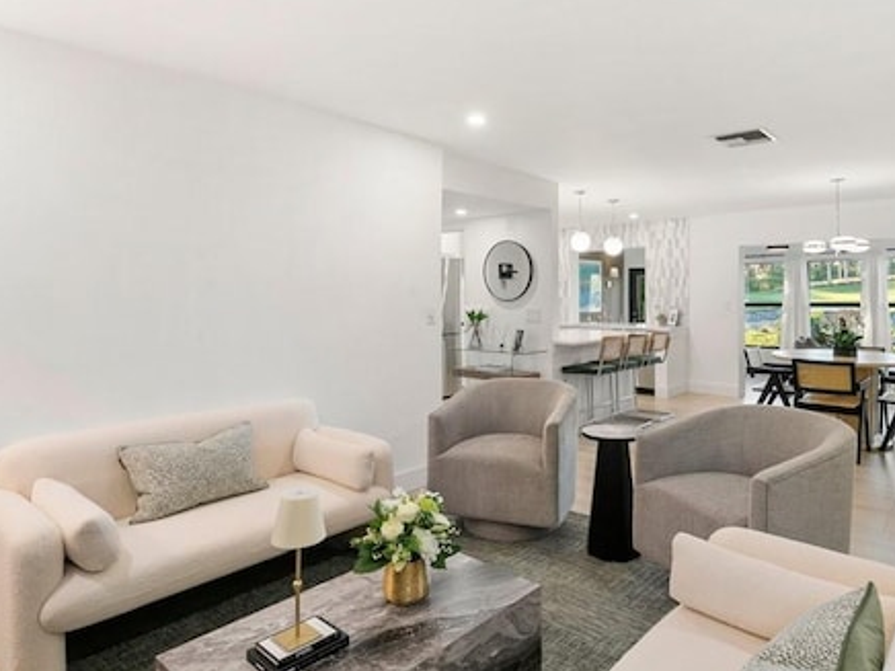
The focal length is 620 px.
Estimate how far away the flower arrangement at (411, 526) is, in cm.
197.9
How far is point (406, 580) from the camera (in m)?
2.04
